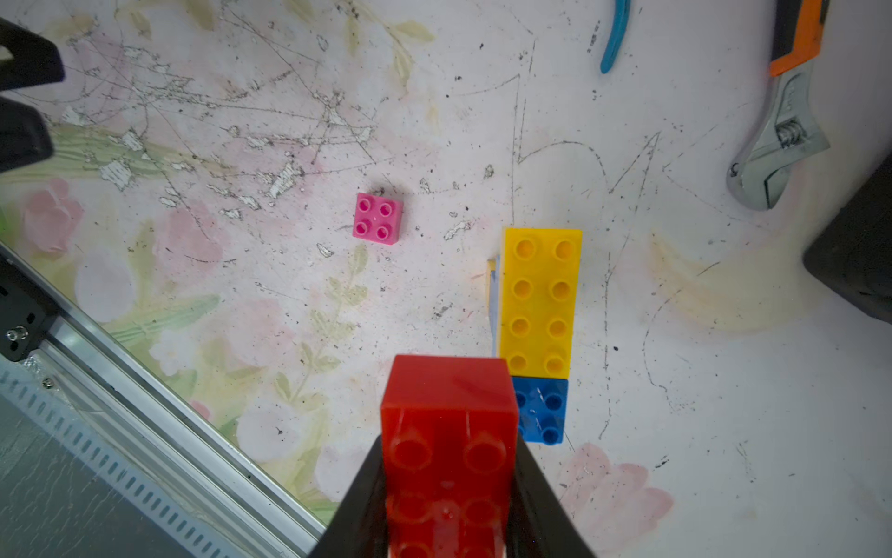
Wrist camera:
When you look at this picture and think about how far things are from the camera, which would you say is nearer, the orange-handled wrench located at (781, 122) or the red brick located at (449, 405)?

red brick

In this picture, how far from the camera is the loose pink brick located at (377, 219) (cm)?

23.4

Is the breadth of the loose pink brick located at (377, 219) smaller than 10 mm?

nope

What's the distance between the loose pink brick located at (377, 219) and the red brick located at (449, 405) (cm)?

18.2

